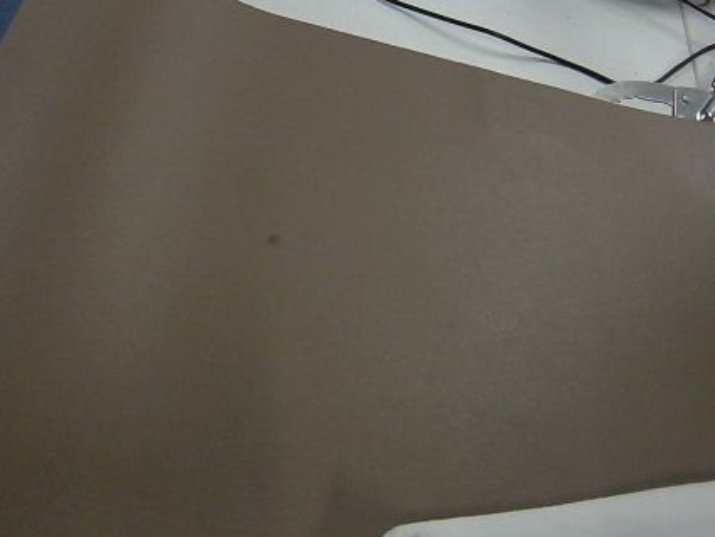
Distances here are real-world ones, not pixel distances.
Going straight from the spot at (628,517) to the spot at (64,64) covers 0.256 meters.
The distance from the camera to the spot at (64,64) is 0.292 meters.
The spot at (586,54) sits 0.545 meters from the camera.
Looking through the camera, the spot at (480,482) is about 0.252 meters away.
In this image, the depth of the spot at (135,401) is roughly 0.236 meters.
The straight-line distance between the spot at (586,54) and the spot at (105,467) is 0.447 meters.
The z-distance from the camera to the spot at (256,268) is 0.270 meters.
